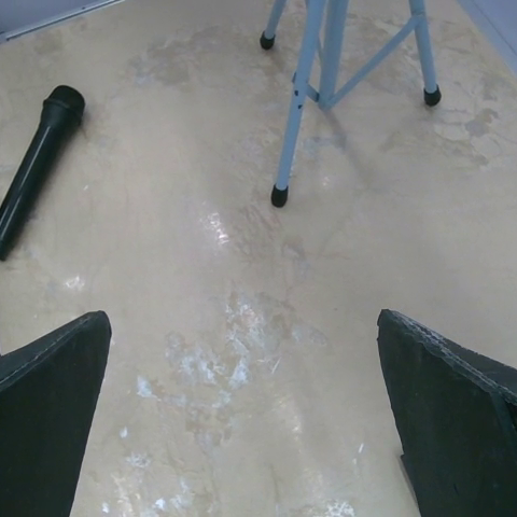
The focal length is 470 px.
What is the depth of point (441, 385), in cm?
10.1
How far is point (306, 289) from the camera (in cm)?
51.4
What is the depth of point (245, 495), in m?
0.446
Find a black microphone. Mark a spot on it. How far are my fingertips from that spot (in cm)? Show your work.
Where the fingertips would meet: pixel (239, 347), depth ≈ 14.8 cm
Black microphone: pixel (64, 105), depth ≈ 57.5 cm
Ahead = object depth − fingertip depth = 57.5 − 14.8 = 42.7 cm
Right of the fingertips ≈ -22.2 cm
Down from the fingertips ≈ -22.3 cm
Straight-line distance = √(ahead² + right² + down²) = √(42.7² + (-22.2)² + (-22.3)²) = 53.0 cm
